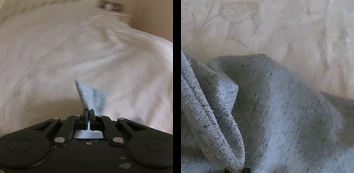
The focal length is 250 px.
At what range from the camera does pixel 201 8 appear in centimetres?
30.8

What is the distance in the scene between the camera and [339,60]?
327 millimetres

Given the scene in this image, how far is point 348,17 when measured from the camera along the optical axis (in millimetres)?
380

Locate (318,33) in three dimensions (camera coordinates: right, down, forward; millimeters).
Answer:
(73, -75, 340)

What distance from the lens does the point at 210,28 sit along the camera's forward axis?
11.66 inches

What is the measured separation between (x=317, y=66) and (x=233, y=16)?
12.6cm

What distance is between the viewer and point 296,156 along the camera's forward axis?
0.686 feet

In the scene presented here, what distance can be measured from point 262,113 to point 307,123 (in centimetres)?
4.5

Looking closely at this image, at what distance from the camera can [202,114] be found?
0.136 meters

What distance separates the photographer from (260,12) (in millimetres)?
331

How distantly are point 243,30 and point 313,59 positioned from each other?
9.5cm

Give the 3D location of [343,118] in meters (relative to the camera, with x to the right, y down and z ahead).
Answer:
(0.079, 0.031, 0.247)

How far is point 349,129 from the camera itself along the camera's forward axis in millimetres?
239

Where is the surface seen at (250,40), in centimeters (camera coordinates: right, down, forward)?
(-2.0, -5.7, 30.3)

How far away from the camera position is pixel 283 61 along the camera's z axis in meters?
0.301
